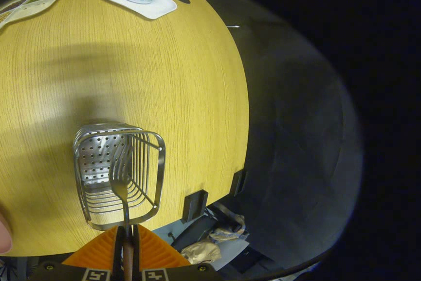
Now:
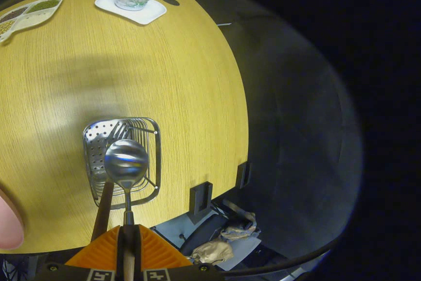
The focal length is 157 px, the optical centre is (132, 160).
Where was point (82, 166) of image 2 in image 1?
[70, 169]
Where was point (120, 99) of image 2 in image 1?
[118, 100]
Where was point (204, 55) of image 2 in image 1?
[212, 56]
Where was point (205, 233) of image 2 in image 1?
[194, 233]
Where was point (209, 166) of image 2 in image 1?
[206, 174]
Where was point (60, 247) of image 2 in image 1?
[49, 251]
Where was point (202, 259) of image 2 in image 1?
[190, 259]
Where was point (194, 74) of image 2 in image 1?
[200, 77]
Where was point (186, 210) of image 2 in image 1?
[180, 217]
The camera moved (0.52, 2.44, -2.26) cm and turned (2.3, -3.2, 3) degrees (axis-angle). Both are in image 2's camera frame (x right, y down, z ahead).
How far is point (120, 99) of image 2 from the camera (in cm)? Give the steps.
In image 1: (118, 100)
Lens distortion: too large to triangulate
Depth by eye ≈ 23.4 cm
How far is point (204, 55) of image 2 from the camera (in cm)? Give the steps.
In image 1: (212, 56)
Lens distortion: too large to triangulate
Depth by eye ≈ 25.5 cm
